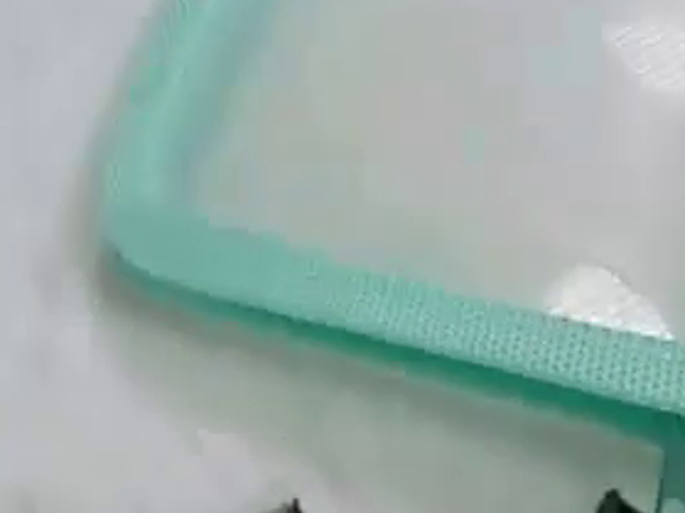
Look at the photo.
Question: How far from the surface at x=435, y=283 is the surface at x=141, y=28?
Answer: 6.7 cm

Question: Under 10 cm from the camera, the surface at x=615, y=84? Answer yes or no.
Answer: No

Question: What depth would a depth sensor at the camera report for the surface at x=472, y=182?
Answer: 18.2 cm

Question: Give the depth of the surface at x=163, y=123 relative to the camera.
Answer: 18.8 cm

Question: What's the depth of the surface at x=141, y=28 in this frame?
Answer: 19.3 cm

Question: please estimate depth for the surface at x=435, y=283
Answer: 17.9 cm

